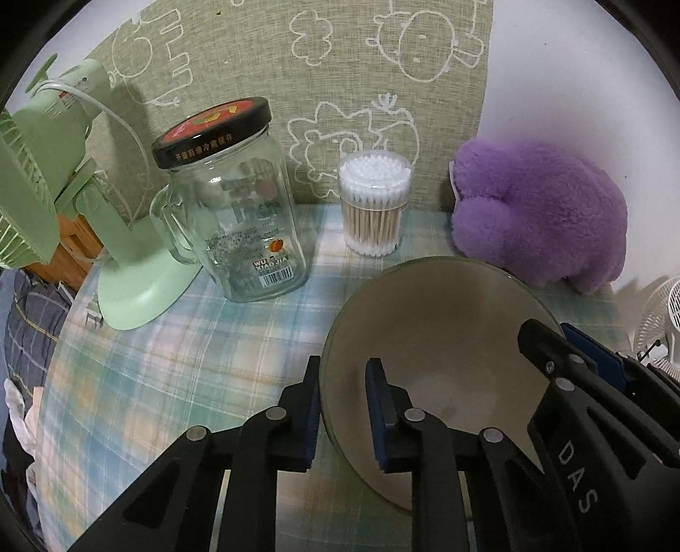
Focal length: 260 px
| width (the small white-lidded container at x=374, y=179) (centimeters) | 5 |
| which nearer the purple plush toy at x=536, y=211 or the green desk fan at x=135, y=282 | purple plush toy |
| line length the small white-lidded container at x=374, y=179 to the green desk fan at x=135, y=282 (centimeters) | 24 |
